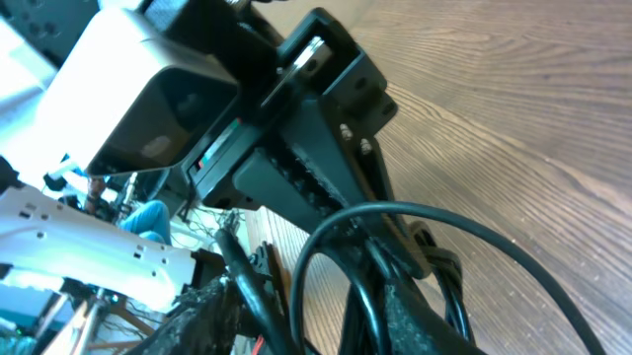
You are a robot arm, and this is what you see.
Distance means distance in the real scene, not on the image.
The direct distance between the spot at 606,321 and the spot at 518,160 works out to 16 centimetres.
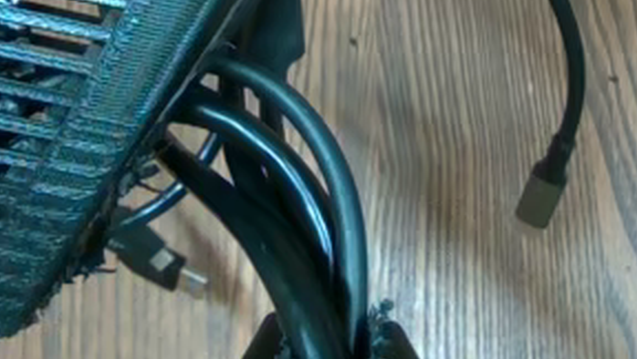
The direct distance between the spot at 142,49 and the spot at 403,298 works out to 24 centimetres.
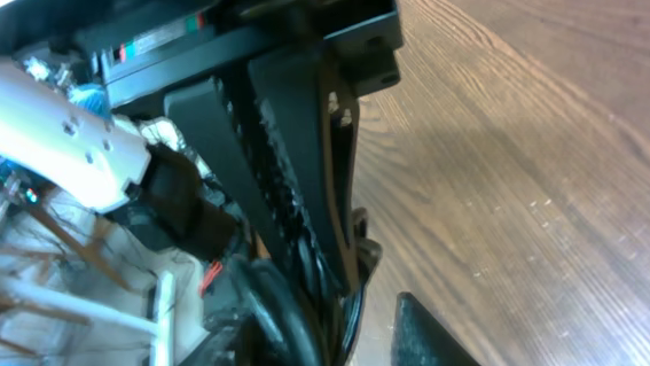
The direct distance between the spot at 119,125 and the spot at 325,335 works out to 30 centimetres.
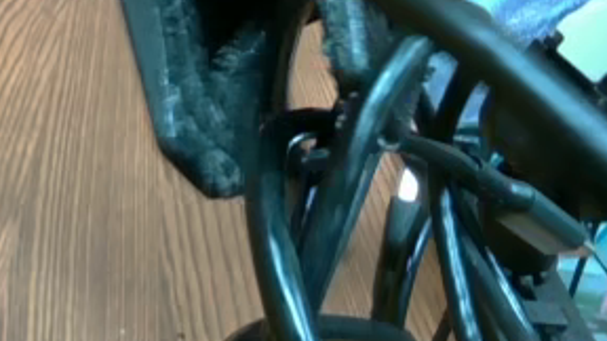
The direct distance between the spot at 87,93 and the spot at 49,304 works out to 22 centimetres.
